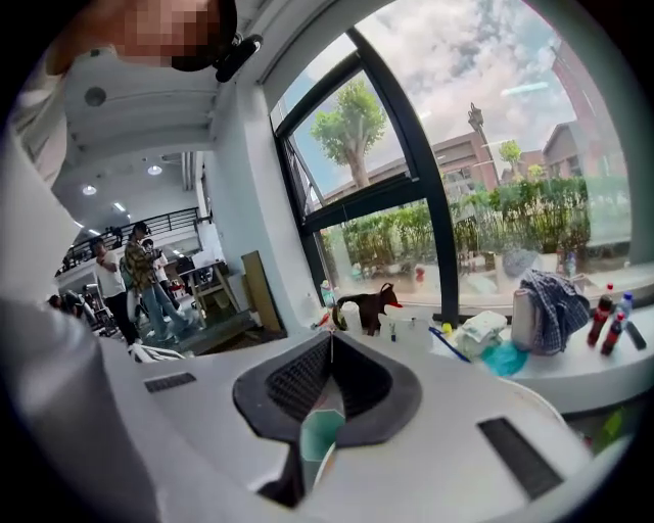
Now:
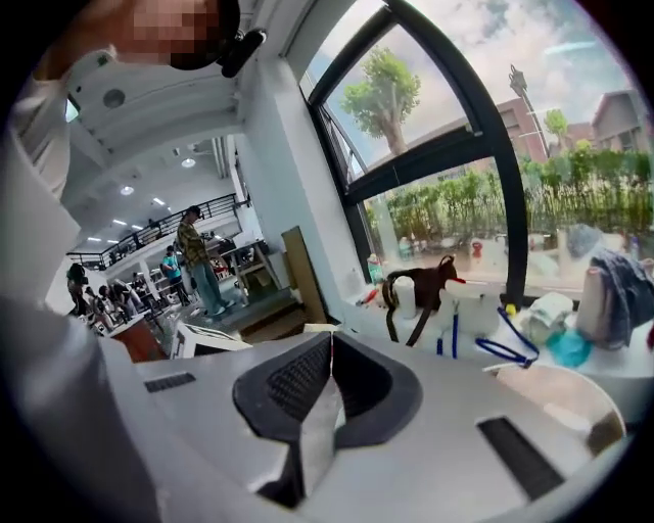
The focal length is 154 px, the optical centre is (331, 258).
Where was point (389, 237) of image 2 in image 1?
[344, 263]
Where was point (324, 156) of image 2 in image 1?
[285, 187]
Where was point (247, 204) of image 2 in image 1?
[209, 220]
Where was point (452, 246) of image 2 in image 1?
[397, 272]
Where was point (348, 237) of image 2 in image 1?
[304, 264]
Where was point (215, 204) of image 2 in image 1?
[176, 217]
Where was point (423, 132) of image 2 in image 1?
[371, 174]
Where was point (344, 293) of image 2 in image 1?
[301, 317]
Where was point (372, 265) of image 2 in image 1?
[325, 290]
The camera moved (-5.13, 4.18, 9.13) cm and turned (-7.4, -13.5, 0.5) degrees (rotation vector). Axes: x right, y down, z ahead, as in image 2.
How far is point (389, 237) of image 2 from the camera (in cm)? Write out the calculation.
Match in image 1: (344, 263)
Lens distortion: small
Corrected for the turn = (344, 263) rotated by (7.4, 13.5, -0.5) degrees = (382, 242)
Parallax in x = 382 - 389 = -7 px, too small to triangulate
Depth ≈ 113.4 cm
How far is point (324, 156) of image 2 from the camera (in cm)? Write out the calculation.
Match in image 1: (285, 187)
Lens distortion: too large to triangulate
Depth ≈ 97.6 cm
